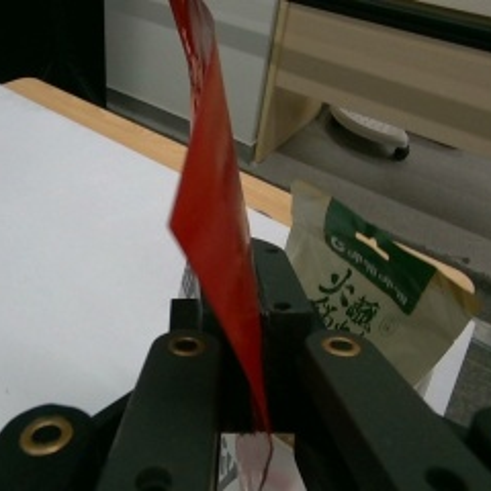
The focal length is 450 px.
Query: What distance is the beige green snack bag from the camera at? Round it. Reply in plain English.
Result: Somewhere near 0.29 meters.
